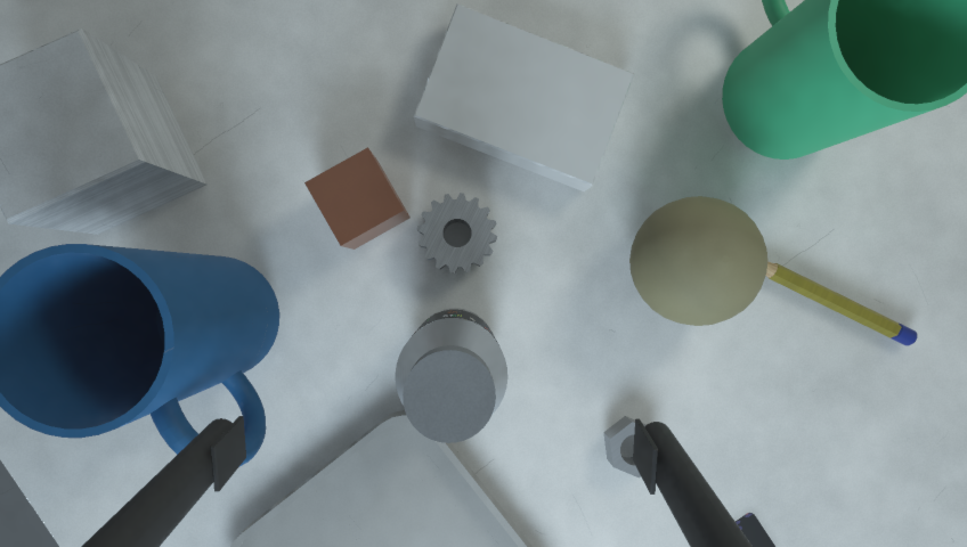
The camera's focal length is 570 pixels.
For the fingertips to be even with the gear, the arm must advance 6.1 in.
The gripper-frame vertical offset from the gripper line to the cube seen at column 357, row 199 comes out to 2.0 in up.
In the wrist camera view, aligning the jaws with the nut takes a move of 3.2 in right and 3.0 in down.
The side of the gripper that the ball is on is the right.
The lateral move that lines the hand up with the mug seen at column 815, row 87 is 6.0 in right.
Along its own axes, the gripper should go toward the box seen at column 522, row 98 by 1.2 in right and 4.0 in up.
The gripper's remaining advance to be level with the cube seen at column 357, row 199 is 5.6 in.
